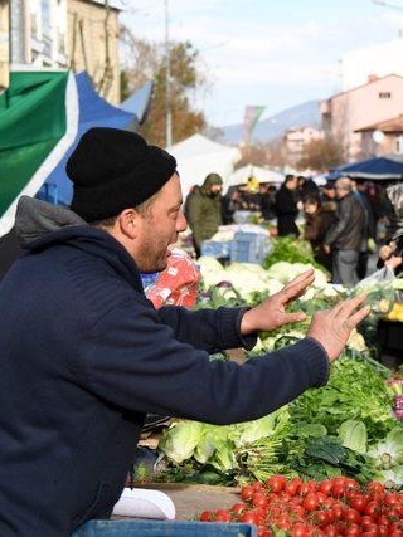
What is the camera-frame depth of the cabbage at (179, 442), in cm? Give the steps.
Opposite edges: (197, 422), (175, 463)
Actual size across the line of sight: about 21.6 cm
Apparent size = sqrt((197 - 175)^2 + (463 - 422)^2) = 47 px
Focal length: about 1260 px
Distance from the camera = focal length * actual size / apparent size = 1260 * 21.6 / 47 = 579.1 cm
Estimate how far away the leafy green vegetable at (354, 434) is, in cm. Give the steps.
Opposite edges: (355, 420), (356, 452)
Actual size across the line of sight: about 16.1 cm
Apparent size = sqrt((356 - 355)^2 + (452 - 420)^2) = 32 px
Distance from the camera = focal length * actual size / apparent size = 1260 * 16.1 / 32 = 633.9 cm
